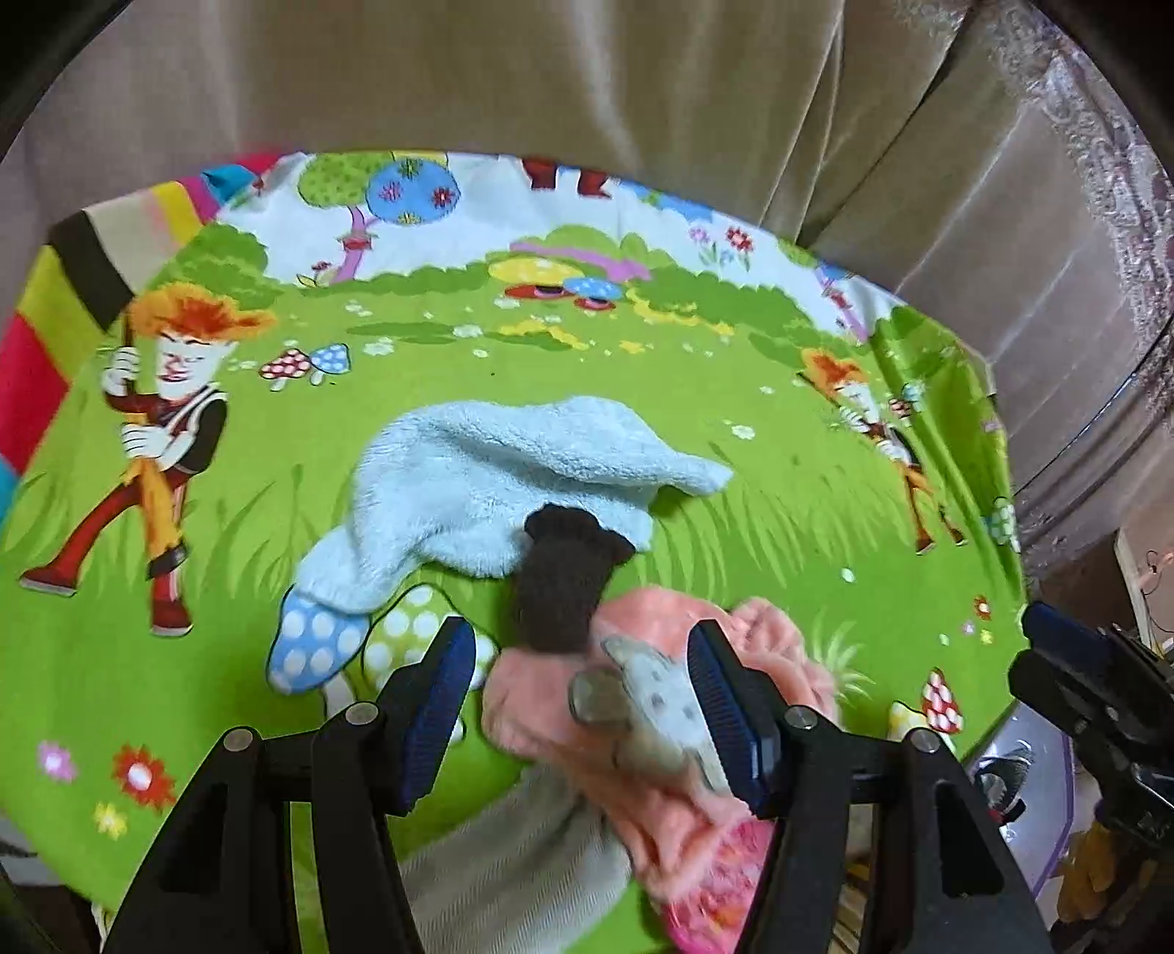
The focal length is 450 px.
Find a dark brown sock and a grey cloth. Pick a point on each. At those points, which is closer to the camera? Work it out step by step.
Dark brown sock: pixel (561, 587), depth ≈ 16.3 cm
Grey cloth: pixel (513, 866), depth ≈ 11.7 cm
Compare the depths: 11.7 < 16.3
Closer to the camera: grey cloth
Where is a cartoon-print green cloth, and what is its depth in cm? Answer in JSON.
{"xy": [770, 514], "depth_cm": 27.0}
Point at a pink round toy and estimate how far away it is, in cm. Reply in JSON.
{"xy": [723, 877], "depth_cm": 12.6}
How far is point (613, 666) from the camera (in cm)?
15.5
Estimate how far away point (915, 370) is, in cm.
43.0
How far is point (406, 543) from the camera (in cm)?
16.6
